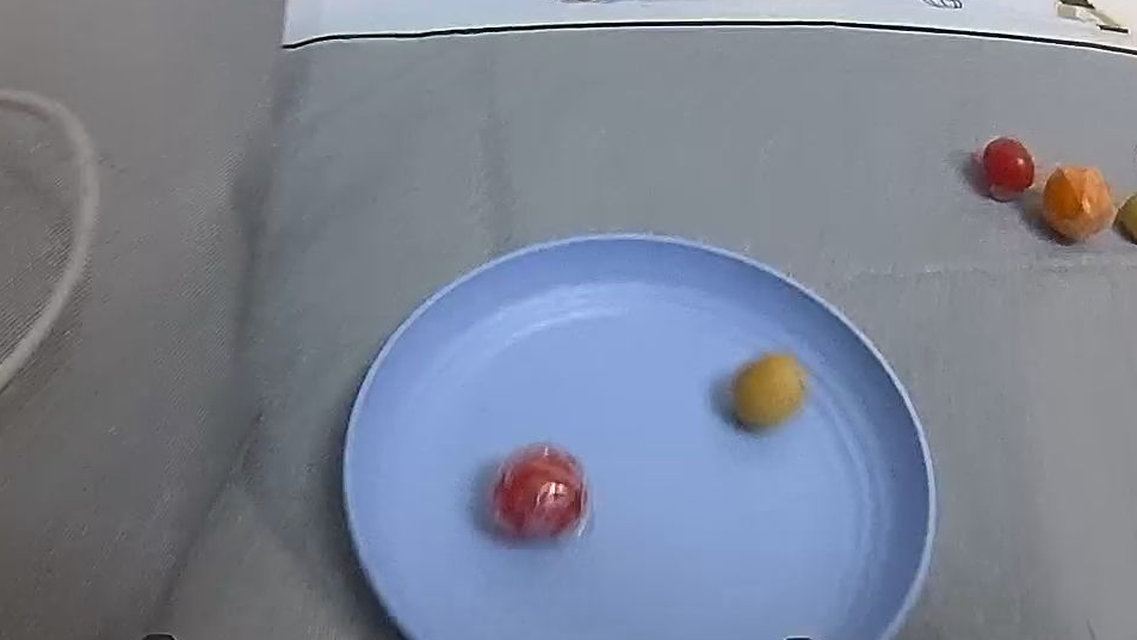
Working left-to-right across the frame, which of the yellow-green fruit at 766,389 and the red fruit at 542,497 gets handled last, the red fruit at 542,497 or the yellow-green fruit at 766,389?
A) the yellow-green fruit
B) the red fruit
A
In an unaltered print of this photo, which half, right or left, should you tell a friend to check for the yellow-green fruit at 766,389?
A) left
B) right
B
